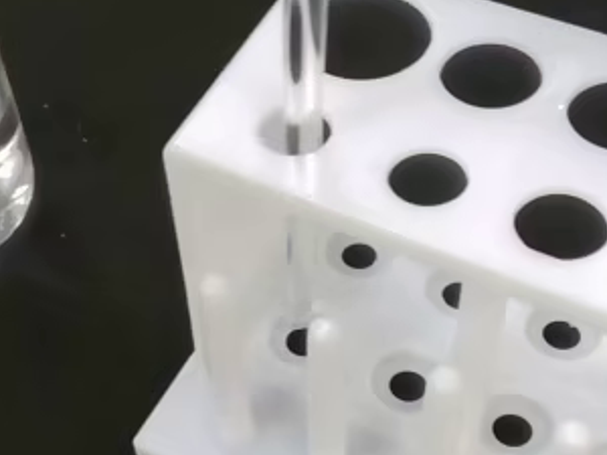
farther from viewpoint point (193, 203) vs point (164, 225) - Point (164, 225)
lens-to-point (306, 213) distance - 0.25 metres
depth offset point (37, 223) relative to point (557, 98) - 0.10 metres
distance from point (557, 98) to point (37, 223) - 0.17 metres
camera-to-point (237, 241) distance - 0.28 metres
